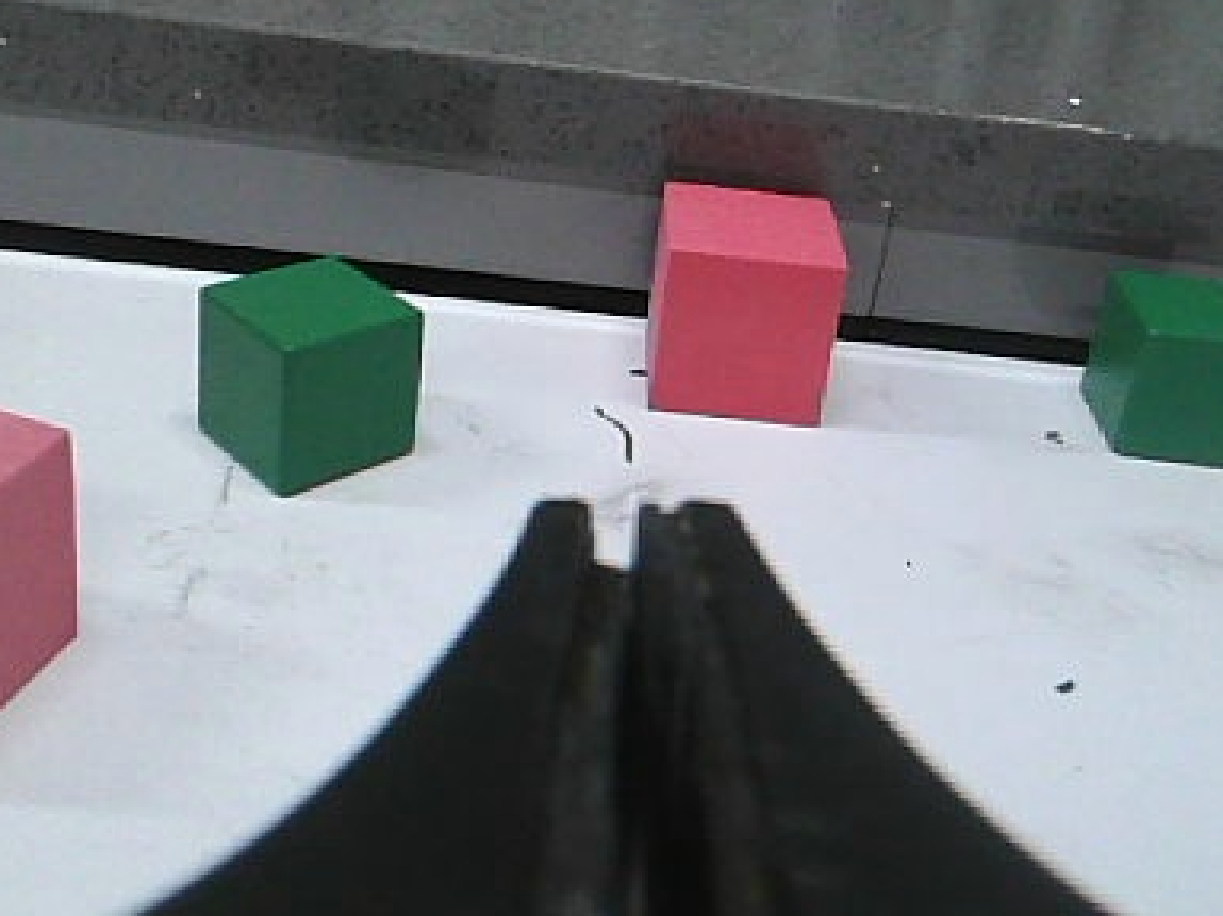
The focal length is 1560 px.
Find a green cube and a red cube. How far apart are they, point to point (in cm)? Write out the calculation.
Green cube: at (311, 352), depth ≈ 44.4 cm
Red cube: at (752, 263), depth ≈ 50.5 cm
Difference in the image plane ≈ 13.1 cm
Depth difference = 50.5 − 44.4 = 6.1 cm
Distance = √(difference in the image plane² + depth difference²) = √(13.1² + 6.1²) = 14.5 cm
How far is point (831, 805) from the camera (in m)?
0.076
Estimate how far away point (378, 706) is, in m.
0.383
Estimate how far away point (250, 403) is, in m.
0.456
